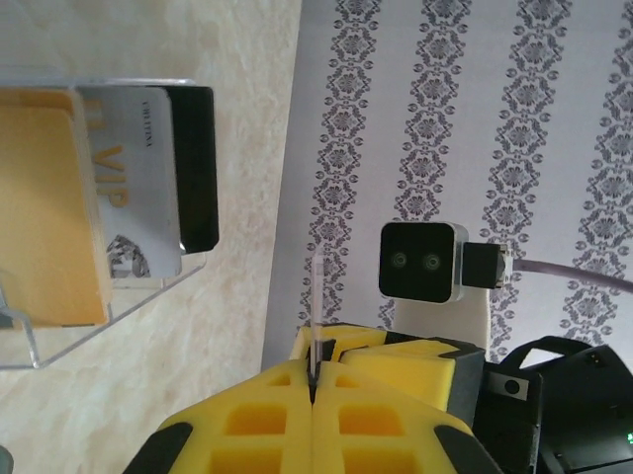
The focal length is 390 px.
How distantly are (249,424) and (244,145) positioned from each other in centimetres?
38.8

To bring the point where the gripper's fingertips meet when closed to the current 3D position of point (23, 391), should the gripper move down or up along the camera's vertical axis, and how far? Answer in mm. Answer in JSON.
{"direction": "down", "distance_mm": 42}

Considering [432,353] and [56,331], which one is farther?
[56,331]

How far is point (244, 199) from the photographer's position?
0.451m

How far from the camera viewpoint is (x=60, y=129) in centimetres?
13.1

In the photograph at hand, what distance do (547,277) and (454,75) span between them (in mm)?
334

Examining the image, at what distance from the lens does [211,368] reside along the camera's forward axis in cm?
42.0

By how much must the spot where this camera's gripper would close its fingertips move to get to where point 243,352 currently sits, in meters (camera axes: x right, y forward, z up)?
(-0.090, 0.428, -0.116)

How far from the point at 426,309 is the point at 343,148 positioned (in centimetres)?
45.9

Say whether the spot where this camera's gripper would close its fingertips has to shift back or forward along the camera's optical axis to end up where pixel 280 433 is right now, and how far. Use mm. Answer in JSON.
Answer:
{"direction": "back", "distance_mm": 24}

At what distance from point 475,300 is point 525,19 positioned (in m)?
0.550

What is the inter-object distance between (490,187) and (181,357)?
1.610 feet

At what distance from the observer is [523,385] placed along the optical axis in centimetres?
16.8

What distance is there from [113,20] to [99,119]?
100mm

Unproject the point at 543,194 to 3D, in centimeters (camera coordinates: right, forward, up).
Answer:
(34.5, 57.0, 6.8)

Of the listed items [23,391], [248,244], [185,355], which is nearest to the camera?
[23,391]

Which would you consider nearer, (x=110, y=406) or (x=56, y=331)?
(x=56, y=331)

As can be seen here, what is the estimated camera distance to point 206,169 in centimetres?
20.0

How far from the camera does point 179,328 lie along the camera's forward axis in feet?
1.116

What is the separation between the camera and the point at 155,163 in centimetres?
17.0

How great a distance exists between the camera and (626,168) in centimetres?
54.3

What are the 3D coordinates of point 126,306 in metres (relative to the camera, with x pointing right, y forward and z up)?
(-0.125, 0.264, -0.045)

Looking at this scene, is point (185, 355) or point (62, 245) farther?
point (185, 355)

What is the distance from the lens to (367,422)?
71 mm

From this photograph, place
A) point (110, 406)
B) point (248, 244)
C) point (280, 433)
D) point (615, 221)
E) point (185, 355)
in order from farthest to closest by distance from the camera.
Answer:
point (615, 221)
point (248, 244)
point (185, 355)
point (110, 406)
point (280, 433)

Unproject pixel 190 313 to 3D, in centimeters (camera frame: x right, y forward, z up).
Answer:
(-11.0, 35.7, -6.7)

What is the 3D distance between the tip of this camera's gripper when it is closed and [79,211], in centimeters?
10.8
